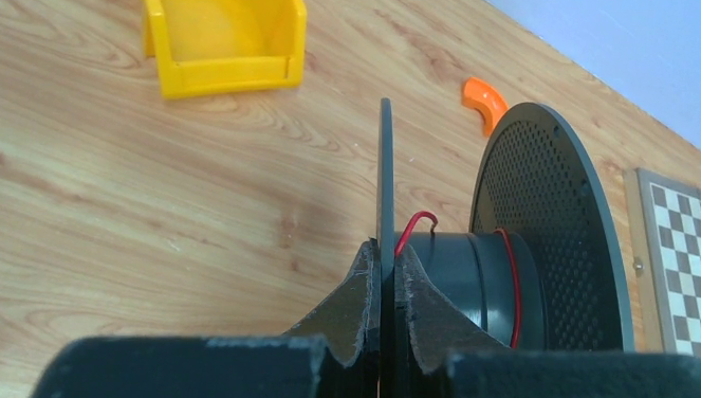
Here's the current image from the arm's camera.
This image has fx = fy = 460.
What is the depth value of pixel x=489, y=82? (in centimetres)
Approx. 57.5 centimetres

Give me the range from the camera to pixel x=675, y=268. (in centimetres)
Approx. 58.2 centimetres

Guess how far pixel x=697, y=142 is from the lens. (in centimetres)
Approx. 74.5 centimetres

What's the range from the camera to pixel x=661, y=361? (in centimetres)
Approx. 3.2 centimetres

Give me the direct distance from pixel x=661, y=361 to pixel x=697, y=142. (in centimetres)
Approx. 92.9 centimetres

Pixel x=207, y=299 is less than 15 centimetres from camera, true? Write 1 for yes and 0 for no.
0

